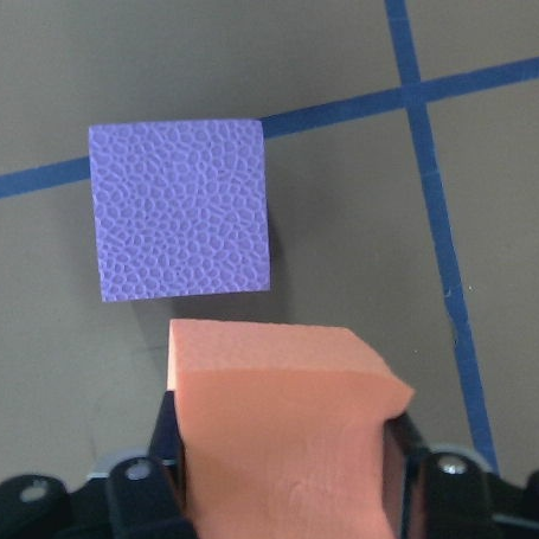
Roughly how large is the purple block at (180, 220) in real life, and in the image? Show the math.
Actual size ≈ 6.0 cm
Opposite edges: (175, 122), (184, 296)
Size in pixels = sqrt((184 - 175)^2 + (296 - 122)^2) = 174 px
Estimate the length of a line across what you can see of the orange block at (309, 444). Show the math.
Actual size ≈ 4.6 cm
Opposite edges: (184, 444), (382, 444)
Size in pixels = 382 - 184 = 198 px
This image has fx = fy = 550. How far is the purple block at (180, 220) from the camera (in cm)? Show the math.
Distance = focal length * actual size / size in pixels = 550 * 6.0 / 174 = 19.0 cm
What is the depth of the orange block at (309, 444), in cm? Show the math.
Distance = focal length * actual size / size in pixels = 550 * 4.6 / 198 = 12.8 cm
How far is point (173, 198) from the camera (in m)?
0.19
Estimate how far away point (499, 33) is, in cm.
26.0
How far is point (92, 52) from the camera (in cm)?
24.3
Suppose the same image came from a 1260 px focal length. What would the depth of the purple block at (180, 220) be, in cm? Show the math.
Distance = focal length * actual size / size in pixels = 1260 * 6.0 / 174 = 43.4 cm
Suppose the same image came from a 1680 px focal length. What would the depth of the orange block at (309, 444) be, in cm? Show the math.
Distance = focal length * actual size / size in pixels = 1680 * 4.6 / 198 = 39.0 cm
